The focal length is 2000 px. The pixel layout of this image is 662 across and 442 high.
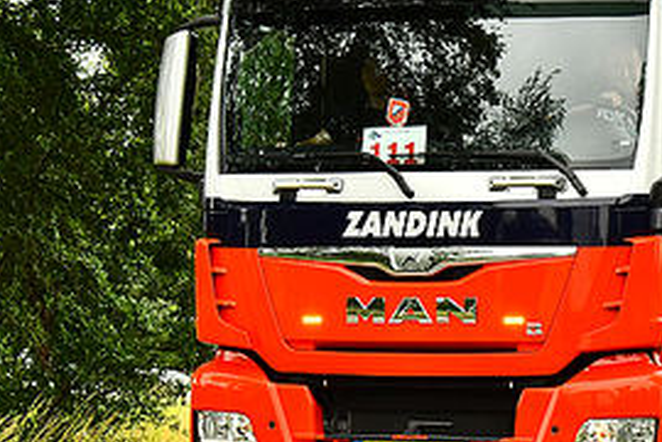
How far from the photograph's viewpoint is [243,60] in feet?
31.8

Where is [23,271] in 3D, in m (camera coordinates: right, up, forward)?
(-3.45, -0.57, 22.90)

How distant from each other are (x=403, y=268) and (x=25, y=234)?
14.3 m

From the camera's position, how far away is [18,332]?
23025 millimetres

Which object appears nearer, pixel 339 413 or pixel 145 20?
pixel 339 413

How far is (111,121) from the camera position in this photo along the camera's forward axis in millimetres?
23561

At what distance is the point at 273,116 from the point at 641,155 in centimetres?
180

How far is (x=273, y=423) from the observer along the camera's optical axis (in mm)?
9146

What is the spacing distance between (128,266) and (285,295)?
575 inches

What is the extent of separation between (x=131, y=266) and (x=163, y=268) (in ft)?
1.85

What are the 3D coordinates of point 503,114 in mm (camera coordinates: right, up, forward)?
(780, 483, 9033)

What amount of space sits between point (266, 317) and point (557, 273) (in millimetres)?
1427

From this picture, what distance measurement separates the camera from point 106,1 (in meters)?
23.2

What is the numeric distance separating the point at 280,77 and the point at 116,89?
14.2 m

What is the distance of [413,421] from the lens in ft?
29.5

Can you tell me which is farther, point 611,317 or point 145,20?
point 145,20

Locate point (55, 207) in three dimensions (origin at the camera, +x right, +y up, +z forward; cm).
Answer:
(-314, 15, 2327)

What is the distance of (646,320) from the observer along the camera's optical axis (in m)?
8.59

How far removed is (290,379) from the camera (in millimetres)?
9200

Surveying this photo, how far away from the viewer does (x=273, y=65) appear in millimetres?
9600

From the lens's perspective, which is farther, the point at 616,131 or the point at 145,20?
the point at 145,20
